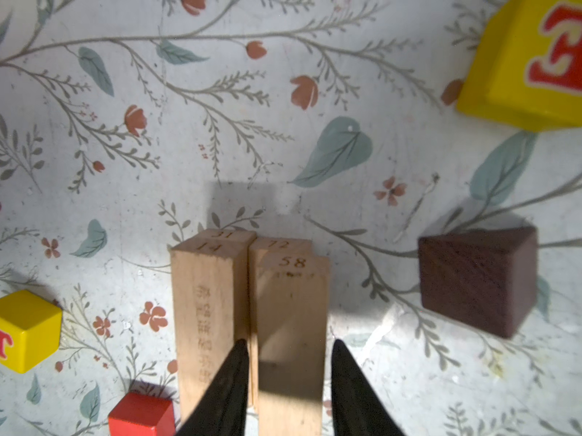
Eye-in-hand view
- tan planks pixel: <213, 302>
